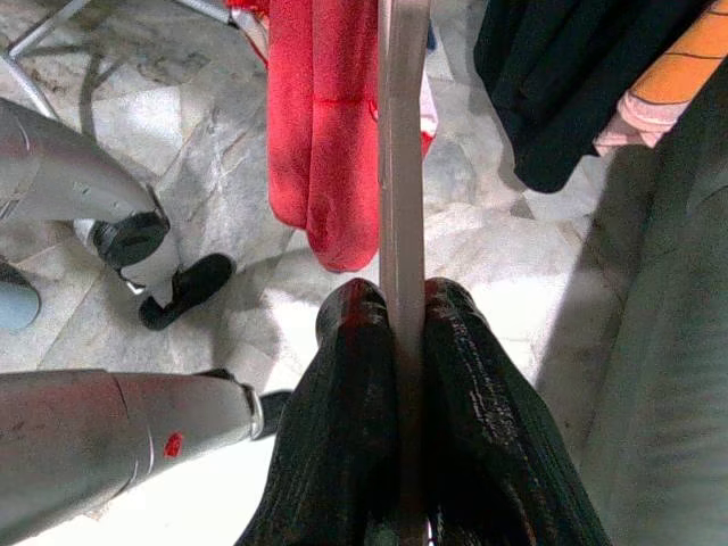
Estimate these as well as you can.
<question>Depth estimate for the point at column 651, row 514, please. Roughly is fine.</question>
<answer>46 centimetres</answer>
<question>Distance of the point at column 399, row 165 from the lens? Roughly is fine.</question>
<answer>8 centimetres</answer>
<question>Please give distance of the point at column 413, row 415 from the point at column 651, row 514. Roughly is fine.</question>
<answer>53 centimetres</answer>
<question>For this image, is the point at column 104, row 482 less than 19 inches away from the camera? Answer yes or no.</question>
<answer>Yes</answer>
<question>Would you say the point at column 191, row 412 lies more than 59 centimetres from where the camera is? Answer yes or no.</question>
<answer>No</answer>
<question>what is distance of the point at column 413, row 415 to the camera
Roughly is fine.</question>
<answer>7 centimetres</answer>
